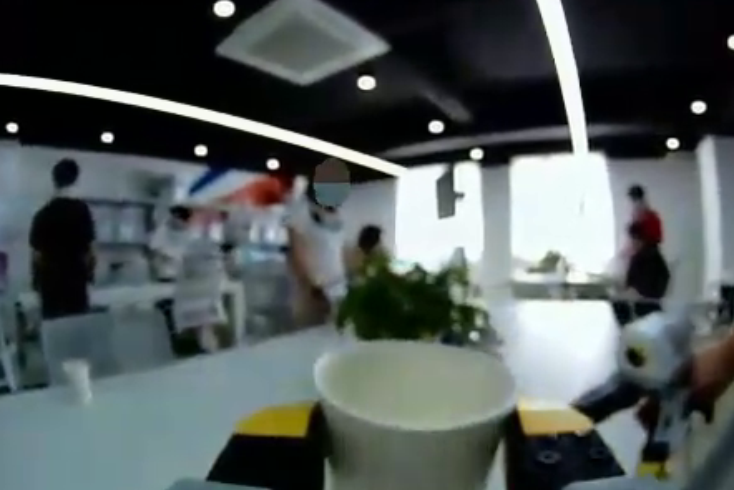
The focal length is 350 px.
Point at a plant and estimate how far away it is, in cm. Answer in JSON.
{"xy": [411, 303], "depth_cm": 77.6}
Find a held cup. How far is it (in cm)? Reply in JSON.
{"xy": [411, 457], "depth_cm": 8.1}
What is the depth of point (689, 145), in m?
3.65
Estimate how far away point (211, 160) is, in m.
4.86
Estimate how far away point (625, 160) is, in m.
4.27
